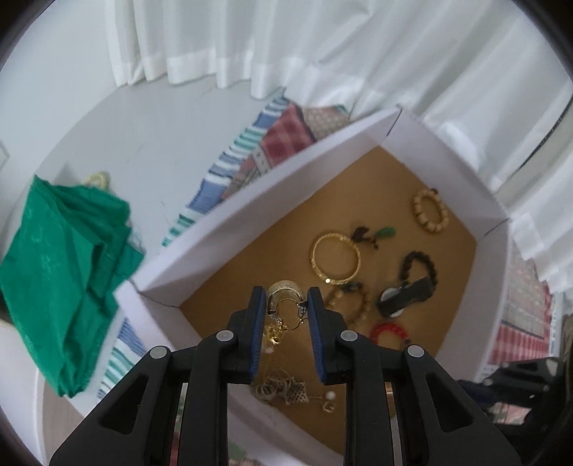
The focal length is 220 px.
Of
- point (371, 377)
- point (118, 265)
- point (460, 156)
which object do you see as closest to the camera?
point (371, 377)

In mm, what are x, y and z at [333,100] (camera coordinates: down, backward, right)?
(-276, -377, 100)

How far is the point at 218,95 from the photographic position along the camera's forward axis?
41.0cm

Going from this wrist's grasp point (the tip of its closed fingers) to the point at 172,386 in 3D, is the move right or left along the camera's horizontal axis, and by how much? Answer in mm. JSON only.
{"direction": "left", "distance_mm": 38}

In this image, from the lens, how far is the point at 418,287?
19.4 cm

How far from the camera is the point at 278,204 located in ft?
0.764

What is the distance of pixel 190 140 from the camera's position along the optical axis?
340 mm

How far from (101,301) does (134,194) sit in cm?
17.0

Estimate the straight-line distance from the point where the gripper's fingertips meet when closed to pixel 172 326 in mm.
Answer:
101

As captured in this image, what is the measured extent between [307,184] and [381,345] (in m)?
0.214

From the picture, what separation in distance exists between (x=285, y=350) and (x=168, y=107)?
51.5cm

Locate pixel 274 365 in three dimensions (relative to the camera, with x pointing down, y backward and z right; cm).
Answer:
(13.4, -20.4, -1.1)

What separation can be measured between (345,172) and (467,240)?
274 millimetres

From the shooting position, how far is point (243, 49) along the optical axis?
13.72 inches

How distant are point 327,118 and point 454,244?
332mm

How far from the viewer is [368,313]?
239 millimetres

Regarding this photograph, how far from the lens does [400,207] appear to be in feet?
1.041

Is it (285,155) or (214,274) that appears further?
(285,155)

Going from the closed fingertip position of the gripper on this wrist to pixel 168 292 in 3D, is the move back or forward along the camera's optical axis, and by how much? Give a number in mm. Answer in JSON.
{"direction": "forward", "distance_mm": 43}

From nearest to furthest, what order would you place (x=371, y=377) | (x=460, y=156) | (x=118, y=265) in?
(x=371, y=377) < (x=118, y=265) < (x=460, y=156)

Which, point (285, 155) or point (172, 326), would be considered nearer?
point (172, 326)

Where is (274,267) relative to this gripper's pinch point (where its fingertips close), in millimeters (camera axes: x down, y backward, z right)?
(0, -120, -12)

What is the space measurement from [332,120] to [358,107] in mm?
63

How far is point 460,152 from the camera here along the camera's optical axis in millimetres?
361

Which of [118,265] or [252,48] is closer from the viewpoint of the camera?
[118,265]

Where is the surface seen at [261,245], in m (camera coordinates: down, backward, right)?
(0.010, -0.259, -0.027)

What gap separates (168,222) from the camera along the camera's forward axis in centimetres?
27.0
